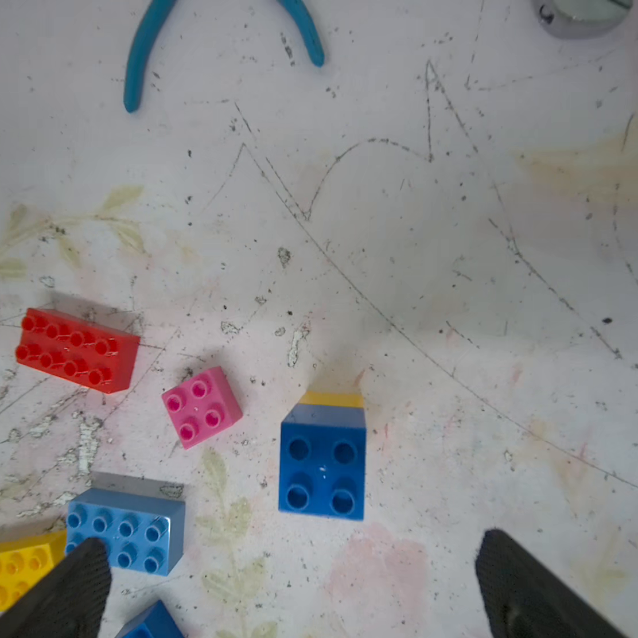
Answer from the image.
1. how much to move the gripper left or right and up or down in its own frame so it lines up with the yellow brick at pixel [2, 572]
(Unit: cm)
left: 17.3 centimetres; down: 13.3 centimetres
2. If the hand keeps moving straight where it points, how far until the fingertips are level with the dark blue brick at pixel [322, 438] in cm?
4.8 centimetres
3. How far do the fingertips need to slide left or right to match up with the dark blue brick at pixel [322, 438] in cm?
right: 1.1 centimetres
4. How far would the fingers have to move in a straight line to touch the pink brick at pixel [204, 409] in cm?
12.4 centimetres
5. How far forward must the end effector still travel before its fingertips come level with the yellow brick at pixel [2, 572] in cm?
8.4 centimetres
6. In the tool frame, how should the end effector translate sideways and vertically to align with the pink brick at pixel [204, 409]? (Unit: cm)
left: 4.7 centimetres; down: 3.8 centimetres
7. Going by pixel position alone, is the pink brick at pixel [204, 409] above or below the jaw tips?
above
